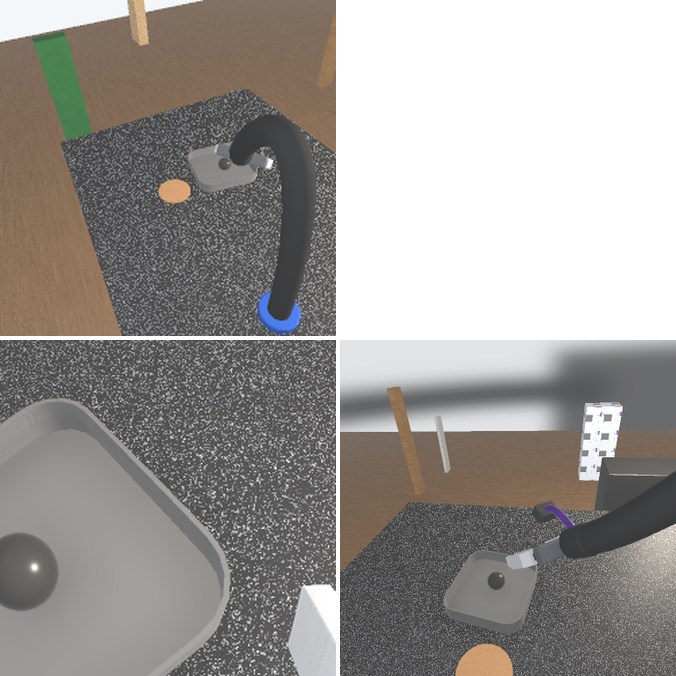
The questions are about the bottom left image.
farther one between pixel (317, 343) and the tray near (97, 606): pixel (317, 343)
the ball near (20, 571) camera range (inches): 6.6
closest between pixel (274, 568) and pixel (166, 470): pixel (274, 568)
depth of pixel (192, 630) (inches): 7.4
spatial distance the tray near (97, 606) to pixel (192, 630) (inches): 2.1
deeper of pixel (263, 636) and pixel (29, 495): pixel (29, 495)
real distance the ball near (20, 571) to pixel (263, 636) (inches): 5.1
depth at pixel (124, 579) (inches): 8.0
